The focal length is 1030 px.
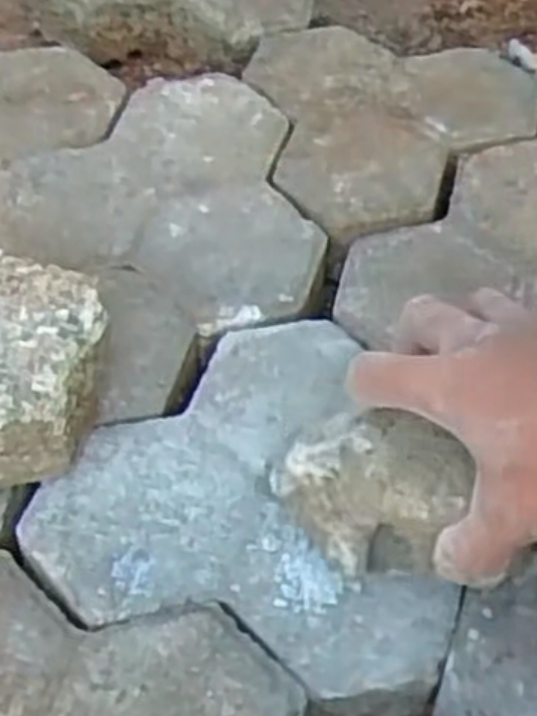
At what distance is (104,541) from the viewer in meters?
0.46

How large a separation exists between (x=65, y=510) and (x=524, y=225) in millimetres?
296

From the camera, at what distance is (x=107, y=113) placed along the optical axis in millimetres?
641

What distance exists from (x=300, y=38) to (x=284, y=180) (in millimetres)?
148

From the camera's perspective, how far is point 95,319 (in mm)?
462

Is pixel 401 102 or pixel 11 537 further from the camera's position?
pixel 401 102

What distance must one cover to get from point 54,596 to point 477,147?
35.7 cm

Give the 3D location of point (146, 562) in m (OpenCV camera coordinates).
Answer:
(-0.052, 0.088, 0.456)

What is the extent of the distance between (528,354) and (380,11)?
0.53 metres

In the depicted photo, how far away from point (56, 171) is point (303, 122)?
0.507ft

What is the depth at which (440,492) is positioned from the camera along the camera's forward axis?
0.41m

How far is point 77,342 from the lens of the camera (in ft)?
1.48

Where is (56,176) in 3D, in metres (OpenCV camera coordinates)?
(-0.123, -0.107, 0.600)

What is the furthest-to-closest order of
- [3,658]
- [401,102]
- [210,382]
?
[401,102] > [210,382] > [3,658]

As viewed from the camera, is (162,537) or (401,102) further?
(401,102)

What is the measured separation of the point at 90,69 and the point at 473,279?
11.39 inches

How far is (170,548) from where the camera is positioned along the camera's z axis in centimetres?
46.1

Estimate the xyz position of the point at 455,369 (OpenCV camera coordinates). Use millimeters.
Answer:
(70, 4, 382)

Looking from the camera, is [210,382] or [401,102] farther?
[401,102]

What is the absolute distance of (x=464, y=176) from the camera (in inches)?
23.60

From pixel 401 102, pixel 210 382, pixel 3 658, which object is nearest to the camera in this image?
pixel 3 658

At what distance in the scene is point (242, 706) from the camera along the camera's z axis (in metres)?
0.41

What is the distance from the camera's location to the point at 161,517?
1.542ft
